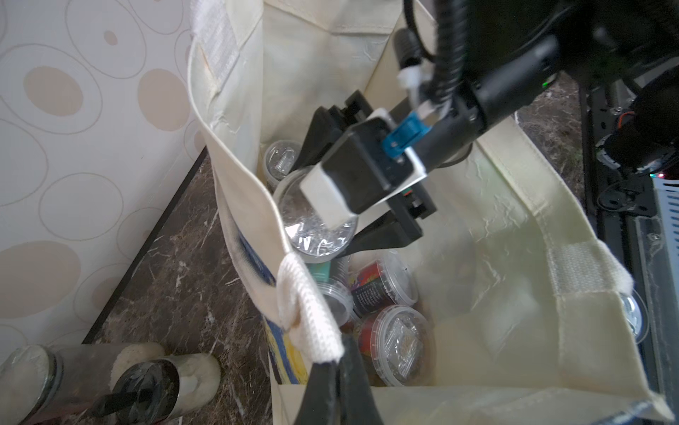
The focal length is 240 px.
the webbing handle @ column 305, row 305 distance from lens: 8.4 centimeters.
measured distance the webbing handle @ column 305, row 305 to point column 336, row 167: 6.3 centimeters.
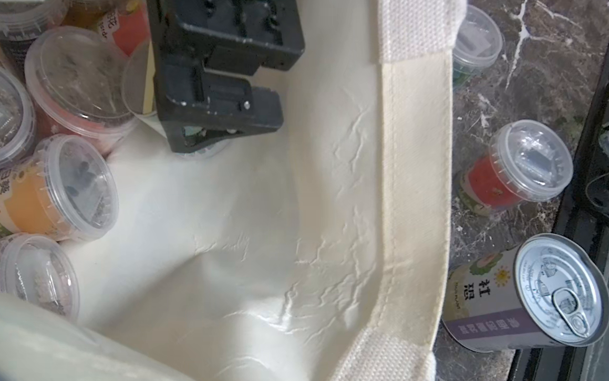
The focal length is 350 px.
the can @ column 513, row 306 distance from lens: 26.5 centimeters.
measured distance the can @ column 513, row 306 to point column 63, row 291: 30.3 centimeters.
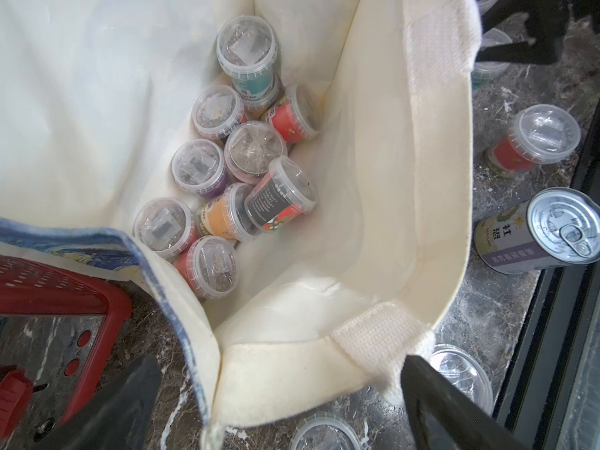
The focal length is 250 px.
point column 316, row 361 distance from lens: 11.8 centimeters.
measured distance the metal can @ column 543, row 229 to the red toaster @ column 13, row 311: 49.5 centimeters.
